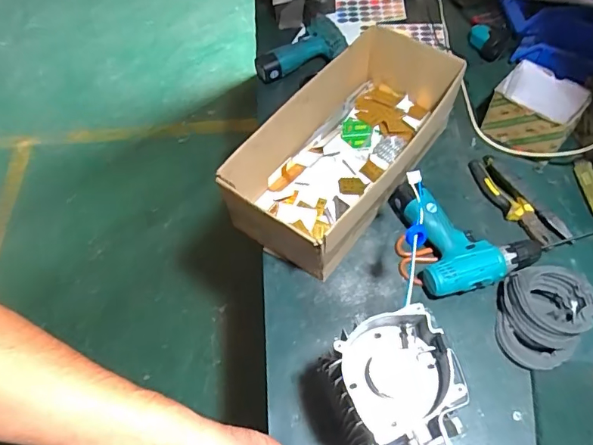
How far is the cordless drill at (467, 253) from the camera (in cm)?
73.7
